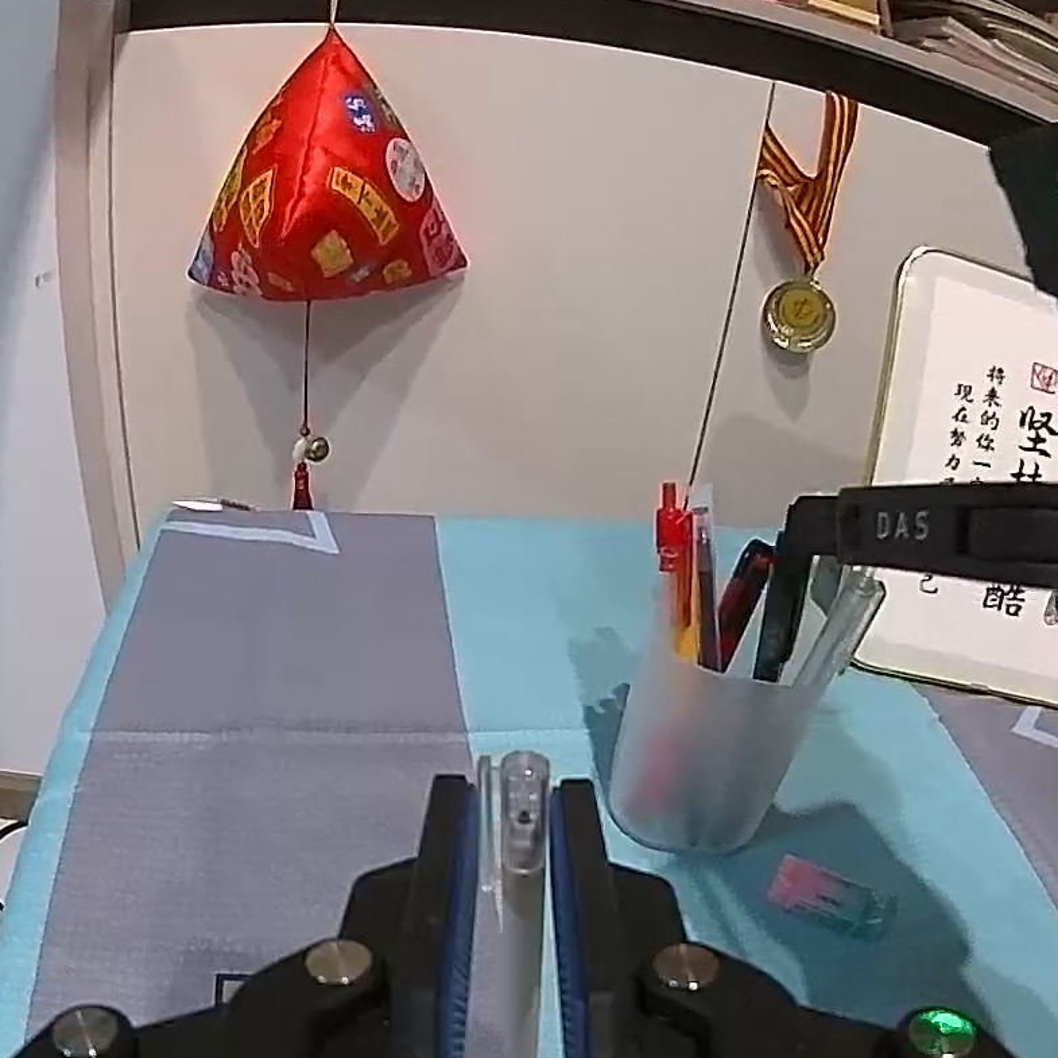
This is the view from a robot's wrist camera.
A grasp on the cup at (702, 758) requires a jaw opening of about 6.5 cm.
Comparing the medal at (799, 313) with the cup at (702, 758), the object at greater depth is the medal.
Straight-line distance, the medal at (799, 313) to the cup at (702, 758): 50.1 cm.
